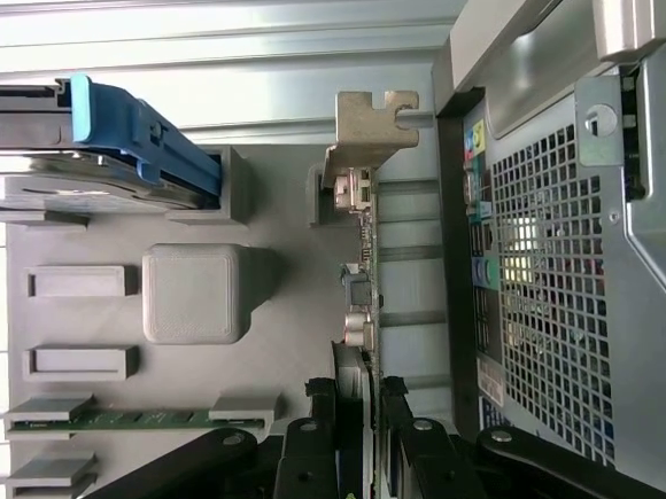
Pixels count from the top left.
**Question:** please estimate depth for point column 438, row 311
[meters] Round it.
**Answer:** 0.27 m

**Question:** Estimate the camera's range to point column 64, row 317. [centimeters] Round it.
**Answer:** 26 cm

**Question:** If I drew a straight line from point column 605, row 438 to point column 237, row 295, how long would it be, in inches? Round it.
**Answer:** 5 in

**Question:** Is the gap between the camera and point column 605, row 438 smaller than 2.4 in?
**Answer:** Nope

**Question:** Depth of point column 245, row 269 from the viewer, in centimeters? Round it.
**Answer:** 13 cm

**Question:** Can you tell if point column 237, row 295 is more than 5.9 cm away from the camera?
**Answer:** Yep

